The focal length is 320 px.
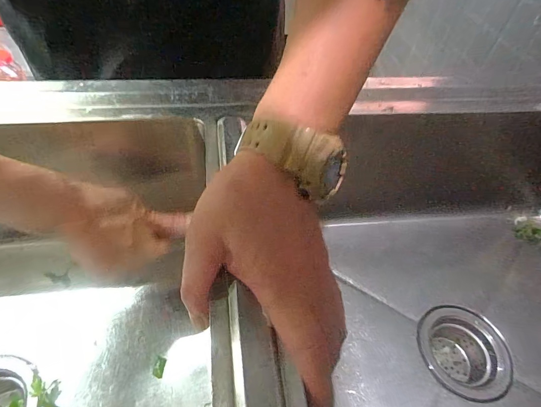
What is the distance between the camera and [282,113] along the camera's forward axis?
0.220 meters

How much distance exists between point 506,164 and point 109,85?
711 millimetres

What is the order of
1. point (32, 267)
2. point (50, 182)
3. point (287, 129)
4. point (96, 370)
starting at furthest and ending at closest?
point (32, 267), point (96, 370), point (50, 182), point (287, 129)

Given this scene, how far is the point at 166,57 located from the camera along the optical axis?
0.452 metres

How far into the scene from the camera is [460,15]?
816mm

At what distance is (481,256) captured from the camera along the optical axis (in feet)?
1.793

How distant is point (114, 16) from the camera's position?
426 millimetres

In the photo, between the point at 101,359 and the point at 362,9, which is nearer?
the point at 362,9

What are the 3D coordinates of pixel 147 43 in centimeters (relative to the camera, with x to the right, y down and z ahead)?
(-16.5, -21.3, 44.4)

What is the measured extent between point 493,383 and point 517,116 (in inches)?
21.46

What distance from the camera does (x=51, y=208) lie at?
0.941 ft

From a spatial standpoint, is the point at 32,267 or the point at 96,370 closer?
the point at 96,370

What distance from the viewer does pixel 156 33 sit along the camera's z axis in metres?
0.437

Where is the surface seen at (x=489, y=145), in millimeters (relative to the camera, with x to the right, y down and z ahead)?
(485, -127, 730)

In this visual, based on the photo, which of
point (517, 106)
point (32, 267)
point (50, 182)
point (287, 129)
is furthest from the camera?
point (517, 106)

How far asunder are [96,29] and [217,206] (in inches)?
14.49

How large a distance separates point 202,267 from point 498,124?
0.780 metres

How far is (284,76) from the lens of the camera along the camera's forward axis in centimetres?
22.8

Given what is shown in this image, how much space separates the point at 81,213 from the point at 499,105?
82.6 centimetres

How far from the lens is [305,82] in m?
0.219

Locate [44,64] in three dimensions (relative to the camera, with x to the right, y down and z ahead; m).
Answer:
(-0.308, -0.188, 0.448)

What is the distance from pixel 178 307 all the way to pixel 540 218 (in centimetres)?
59.2

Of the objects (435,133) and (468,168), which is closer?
(468,168)
